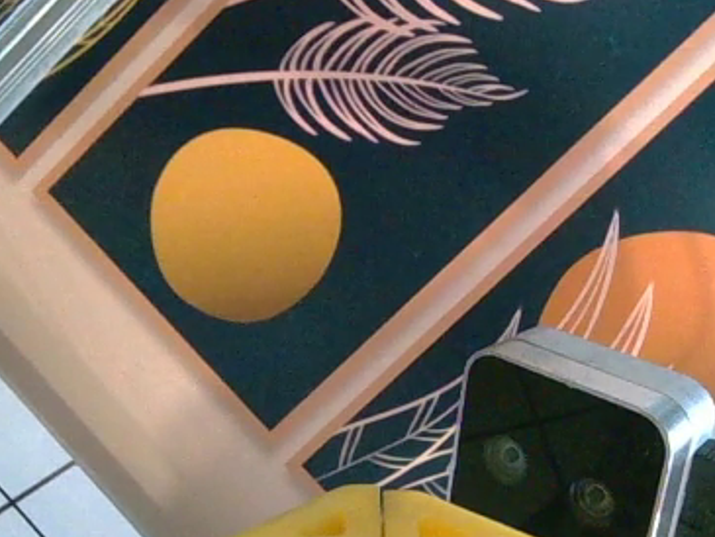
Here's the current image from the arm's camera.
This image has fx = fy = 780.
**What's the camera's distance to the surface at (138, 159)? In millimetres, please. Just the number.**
718

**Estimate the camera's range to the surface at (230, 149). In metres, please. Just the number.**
0.707

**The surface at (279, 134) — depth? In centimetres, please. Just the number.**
70.0

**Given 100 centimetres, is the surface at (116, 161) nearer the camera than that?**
yes

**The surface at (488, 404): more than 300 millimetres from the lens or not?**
no

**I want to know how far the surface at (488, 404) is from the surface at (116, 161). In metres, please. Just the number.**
0.633

